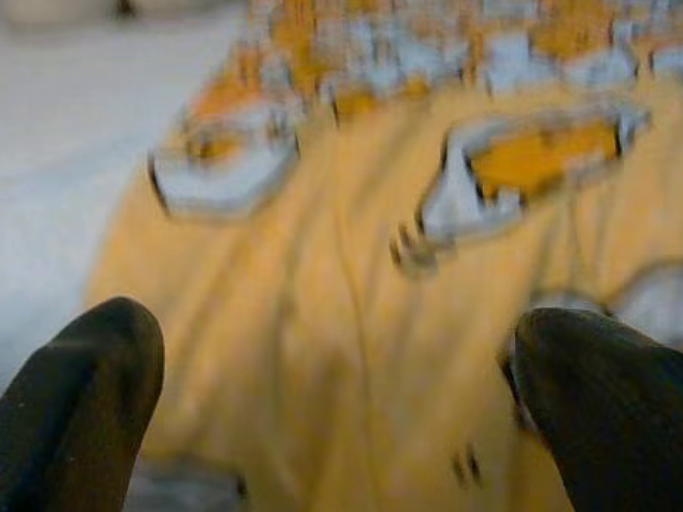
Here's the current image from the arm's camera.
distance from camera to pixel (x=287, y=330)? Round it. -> Maybe 38 cm.
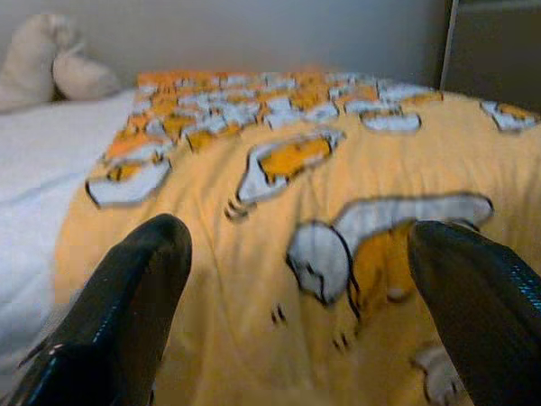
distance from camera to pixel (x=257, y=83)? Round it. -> Maybe 131 cm.
